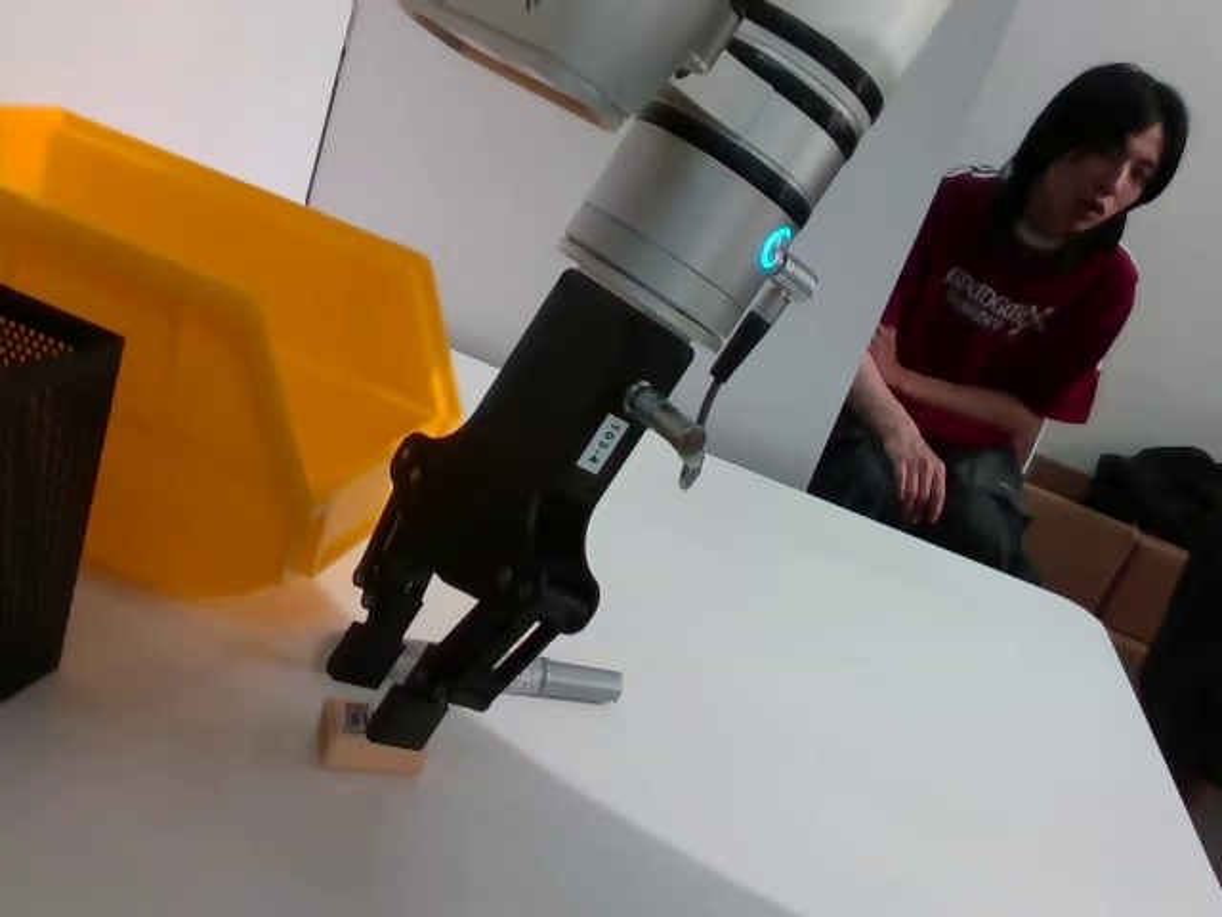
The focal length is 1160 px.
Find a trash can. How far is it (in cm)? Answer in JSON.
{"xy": [42, 507], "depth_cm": 31.5}
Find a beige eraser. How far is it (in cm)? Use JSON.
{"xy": [373, 738], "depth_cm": 35.7}
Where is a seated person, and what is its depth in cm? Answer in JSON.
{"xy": [1012, 325], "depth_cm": 180.8}
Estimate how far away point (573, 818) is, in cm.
37.6
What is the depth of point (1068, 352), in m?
1.80
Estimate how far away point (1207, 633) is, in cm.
119.7
